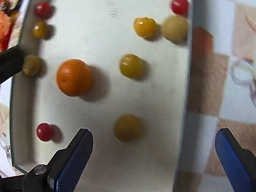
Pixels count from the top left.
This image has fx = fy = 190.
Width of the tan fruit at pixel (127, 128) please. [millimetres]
26
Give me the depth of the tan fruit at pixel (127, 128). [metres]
0.164
